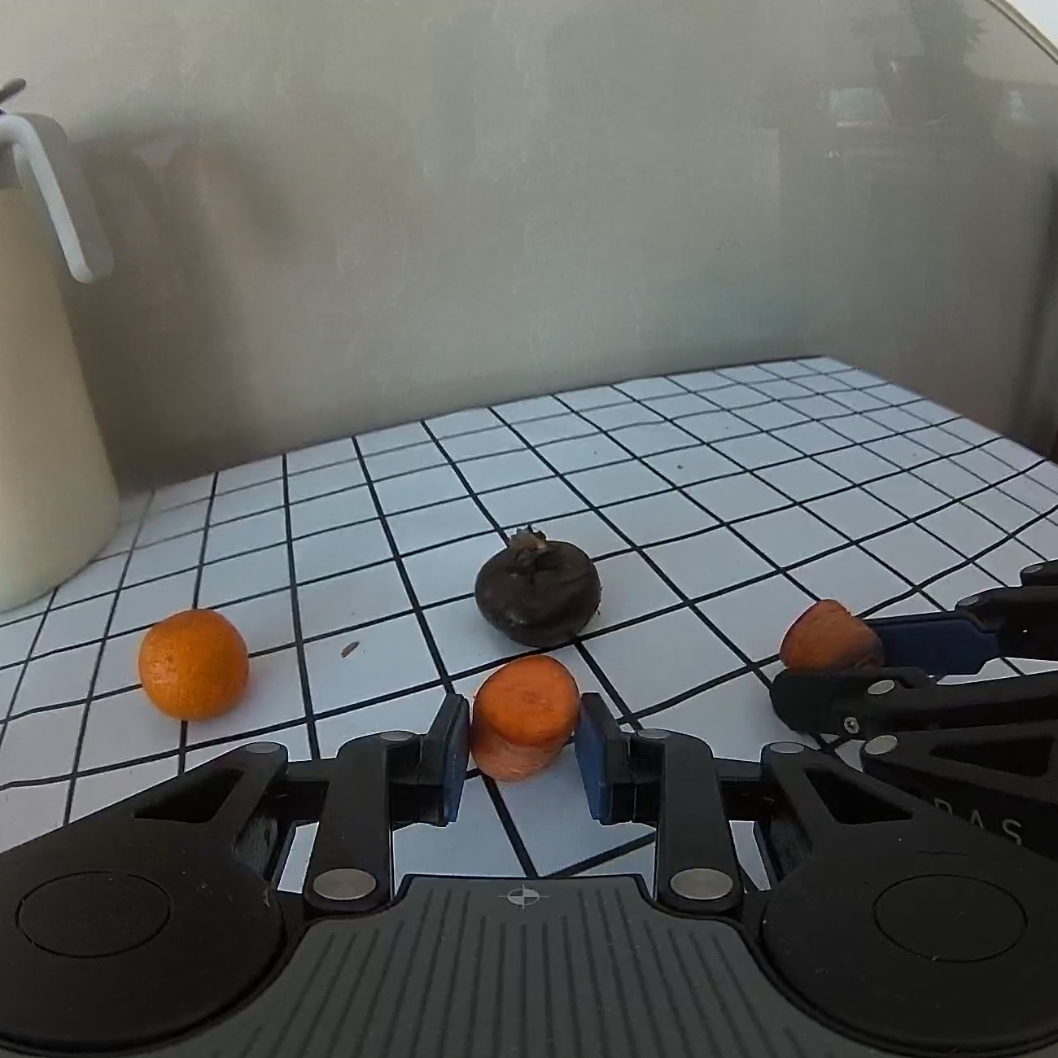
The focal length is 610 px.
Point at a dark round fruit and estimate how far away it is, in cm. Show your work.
Position in the image: (537, 593)
Edges: (492, 556), (587, 624)
Apparent size = √((587 - 492)² + (624 - 556)²) = 117 px
Actual size ≈ 4.0 cm
Depth = focal length · actual size / apparent size = 610 · 4.0 / 117 = 20.9 cm
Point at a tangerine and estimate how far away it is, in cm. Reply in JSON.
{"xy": [193, 664], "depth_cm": 17.3}
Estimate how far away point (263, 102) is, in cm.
28.0
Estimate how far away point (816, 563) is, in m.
0.240
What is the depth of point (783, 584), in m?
0.230
